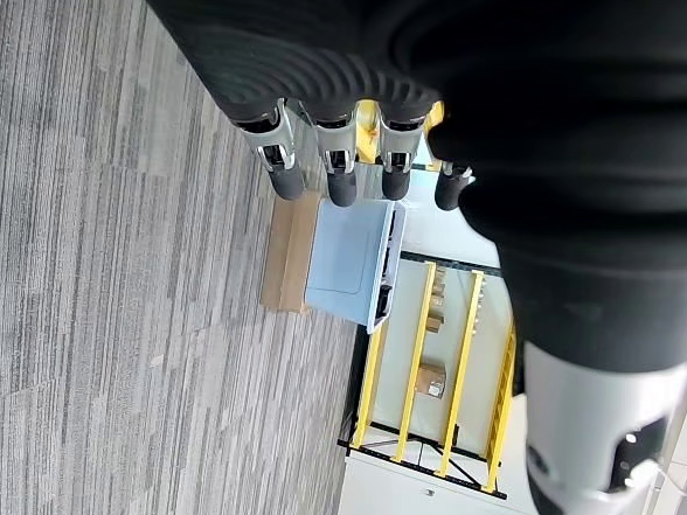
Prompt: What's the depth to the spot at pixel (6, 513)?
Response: Around 58.8cm.

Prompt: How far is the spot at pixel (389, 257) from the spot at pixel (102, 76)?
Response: Roughly 99.3cm.

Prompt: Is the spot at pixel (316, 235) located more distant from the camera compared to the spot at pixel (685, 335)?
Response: yes

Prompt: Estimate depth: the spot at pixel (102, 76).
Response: Somewhere near 60.8cm.

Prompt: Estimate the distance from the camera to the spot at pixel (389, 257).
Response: Around 138.1cm.

